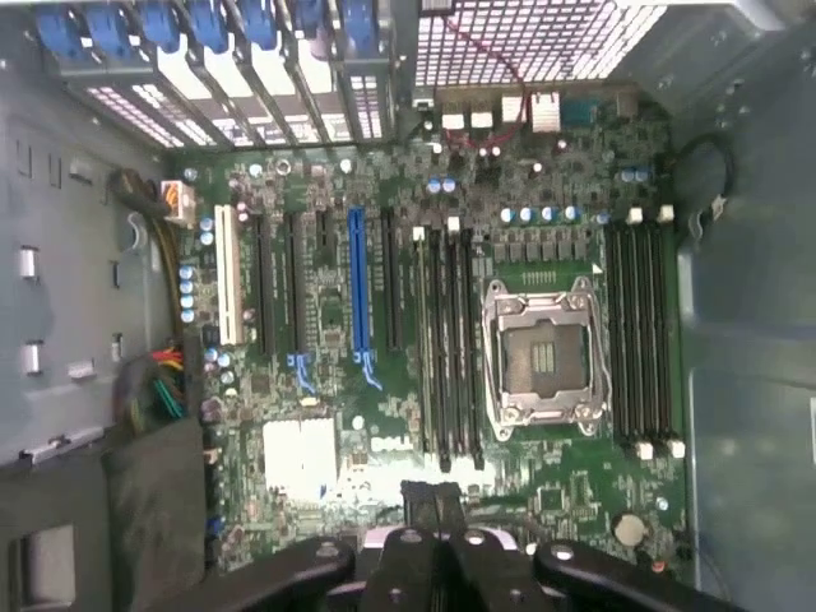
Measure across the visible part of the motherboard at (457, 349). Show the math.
Real span ≈ 30.3 cm
Edge pixels: (206, 363), (677, 338)
Span in the image = √((677 - 206)² + (363 - 338)²) = 472 px
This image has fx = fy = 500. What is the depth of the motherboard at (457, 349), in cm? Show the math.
Depth = focal length × real span / span in the image = 500 × 30.3 / 472 = 32.1 cm
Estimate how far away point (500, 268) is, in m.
0.324
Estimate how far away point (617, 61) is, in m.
0.268
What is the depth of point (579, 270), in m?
0.324
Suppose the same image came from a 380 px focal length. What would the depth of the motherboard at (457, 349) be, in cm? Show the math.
Depth = focal length × real span / span in the image = 380 × 30.3 / 472 = 24.4 cm
